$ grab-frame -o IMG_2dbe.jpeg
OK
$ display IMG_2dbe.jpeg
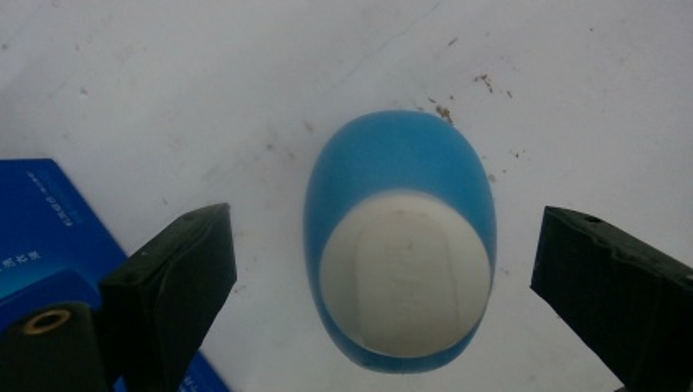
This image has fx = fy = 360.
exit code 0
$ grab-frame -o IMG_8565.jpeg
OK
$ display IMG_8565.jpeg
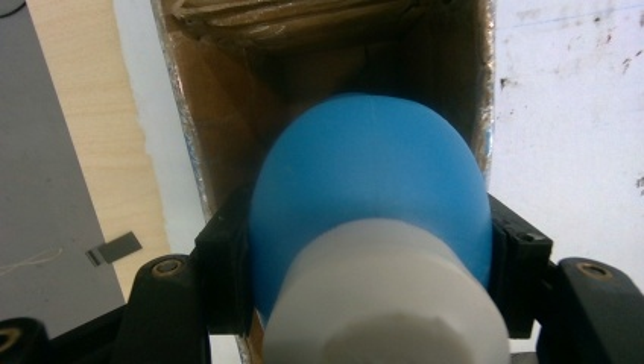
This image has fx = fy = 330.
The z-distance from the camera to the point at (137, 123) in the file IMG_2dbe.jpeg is 10.3 inches.
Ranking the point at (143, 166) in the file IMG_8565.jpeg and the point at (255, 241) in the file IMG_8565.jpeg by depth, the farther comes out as the point at (143, 166) in the file IMG_8565.jpeg.
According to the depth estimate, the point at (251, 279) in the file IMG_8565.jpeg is 3.3 inches from the camera.
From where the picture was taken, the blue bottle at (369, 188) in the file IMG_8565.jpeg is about 2.9 inches away.
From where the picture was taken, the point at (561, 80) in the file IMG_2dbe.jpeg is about 9.1 inches away.
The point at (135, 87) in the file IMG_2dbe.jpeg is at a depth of 10.2 inches.
